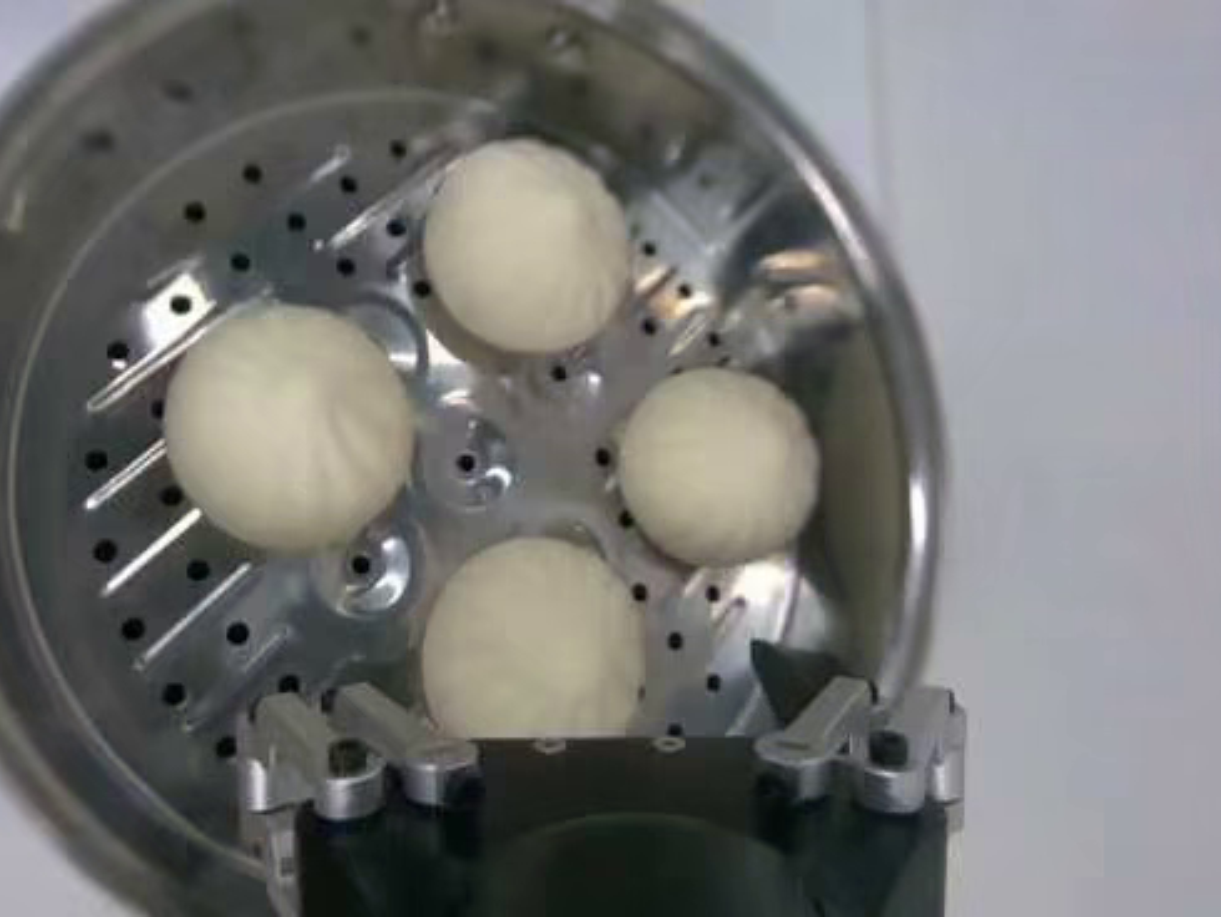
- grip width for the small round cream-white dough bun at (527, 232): 2.8 in.
